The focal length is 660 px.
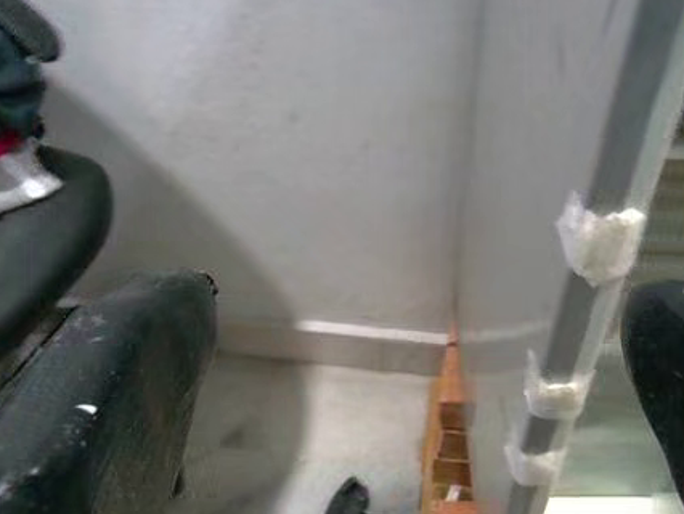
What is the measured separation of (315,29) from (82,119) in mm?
343

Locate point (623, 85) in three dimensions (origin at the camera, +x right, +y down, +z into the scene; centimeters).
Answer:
(11.7, -7.1, 26.3)

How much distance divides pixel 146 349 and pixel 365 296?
89.2cm

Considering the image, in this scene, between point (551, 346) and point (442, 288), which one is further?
point (442, 288)

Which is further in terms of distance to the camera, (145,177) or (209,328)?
(145,177)

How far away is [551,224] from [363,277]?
587 millimetres

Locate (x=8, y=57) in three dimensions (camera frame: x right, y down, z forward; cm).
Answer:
(-31.6, -19.0, 63.0)

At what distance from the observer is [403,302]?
95.6 centimetres

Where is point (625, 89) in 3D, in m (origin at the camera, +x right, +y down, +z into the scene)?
(0.118, -0.070, 0.263)

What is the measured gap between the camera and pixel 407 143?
81.2 cm

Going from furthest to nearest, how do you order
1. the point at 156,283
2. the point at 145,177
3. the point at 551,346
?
the point at 145,177 → the point at 551,346 → the point at 156,283

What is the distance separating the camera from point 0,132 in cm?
63.1

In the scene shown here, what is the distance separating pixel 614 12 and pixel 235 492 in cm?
81.9

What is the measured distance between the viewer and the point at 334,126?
2.674 ft

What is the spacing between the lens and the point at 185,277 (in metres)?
0.092

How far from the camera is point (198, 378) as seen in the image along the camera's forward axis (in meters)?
0.095

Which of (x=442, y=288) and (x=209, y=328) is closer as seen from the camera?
(x=209, y=328)

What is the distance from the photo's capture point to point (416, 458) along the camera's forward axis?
92.9 cm

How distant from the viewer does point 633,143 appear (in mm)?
279

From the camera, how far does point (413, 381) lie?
1.028 meters

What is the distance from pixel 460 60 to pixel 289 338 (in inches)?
20.05

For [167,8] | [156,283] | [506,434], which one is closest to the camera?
[156,283]
